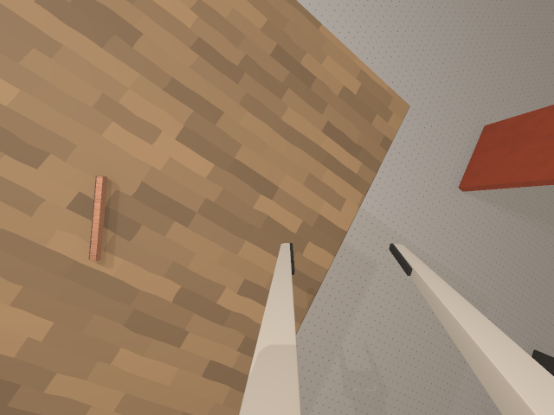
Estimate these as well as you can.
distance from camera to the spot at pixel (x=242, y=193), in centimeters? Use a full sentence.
The range from the camera to the spot at pixel (x=242, y=193) is 22.2 centimeters.
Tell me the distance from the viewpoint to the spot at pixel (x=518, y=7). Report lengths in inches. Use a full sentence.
Looking through the camera, the spot at pixel (x=518, y=7) is about 58.7 inches away.
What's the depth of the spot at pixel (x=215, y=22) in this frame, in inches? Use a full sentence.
The spot at pixel (x=215, y=22) is at a depth of 8.5 inches.
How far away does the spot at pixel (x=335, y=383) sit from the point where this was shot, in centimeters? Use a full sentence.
The spot at pixel (x=335, y=383) has a depth from the camera of 104.4 centimeters.
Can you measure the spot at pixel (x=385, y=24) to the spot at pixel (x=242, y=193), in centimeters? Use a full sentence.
The spot at pixel (x=242, y=193) lies at a distance from the spot at pixel (x=385, y=24) of about 142.7 centimeters.
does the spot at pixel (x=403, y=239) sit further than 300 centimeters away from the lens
no
